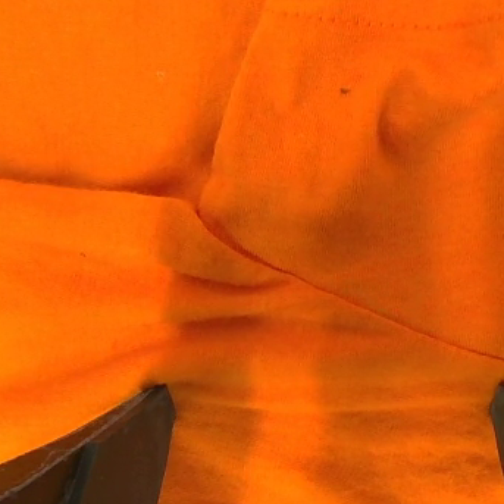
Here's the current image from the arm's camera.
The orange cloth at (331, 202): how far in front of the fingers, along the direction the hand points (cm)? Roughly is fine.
approximately 3cm
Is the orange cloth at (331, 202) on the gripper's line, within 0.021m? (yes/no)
no
